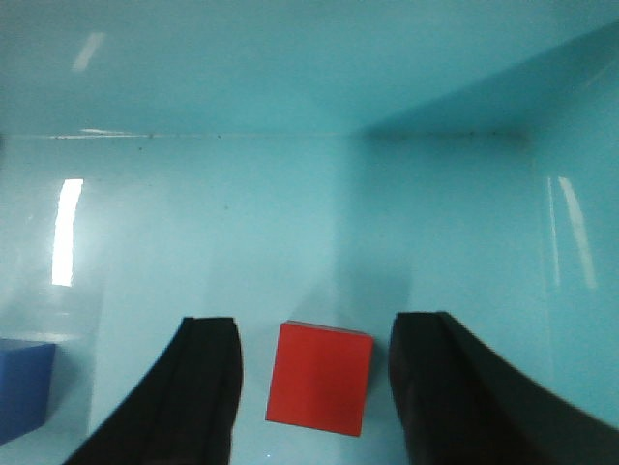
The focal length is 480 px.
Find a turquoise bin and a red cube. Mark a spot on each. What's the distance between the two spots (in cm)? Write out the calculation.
Turquoise bin: at (289, 77), depth ≈ 16.6 cm
Red cube: at (319, 377), depth ≈ 16.1 cm
Offset in the image plane ≈ 10.3 cm
Depth offset = 16.6 - 16.1 = 0.5 cm
Total distance = sqrt(offset in the image plane^2 + depth offset^2) = sqrt(10.3^2 + 0.5^2) = 10.3 cm
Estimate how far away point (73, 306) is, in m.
0.204
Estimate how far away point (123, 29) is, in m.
0.147
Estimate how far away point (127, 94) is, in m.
0.181
